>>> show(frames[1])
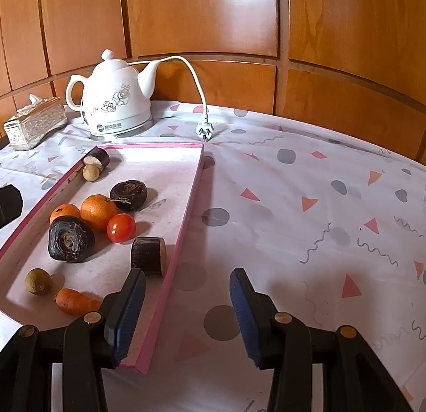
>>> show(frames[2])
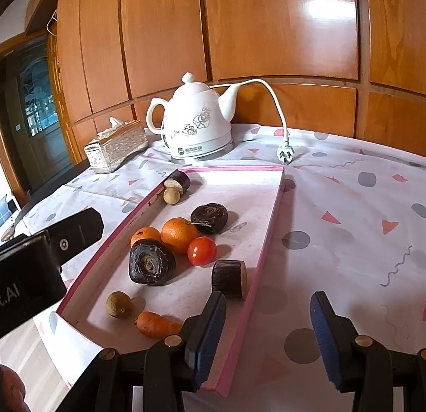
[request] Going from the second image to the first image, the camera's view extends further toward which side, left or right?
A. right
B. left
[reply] A
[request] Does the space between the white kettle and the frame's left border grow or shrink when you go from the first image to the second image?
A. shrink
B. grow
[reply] B
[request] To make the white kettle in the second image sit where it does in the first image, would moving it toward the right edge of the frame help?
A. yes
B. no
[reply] B
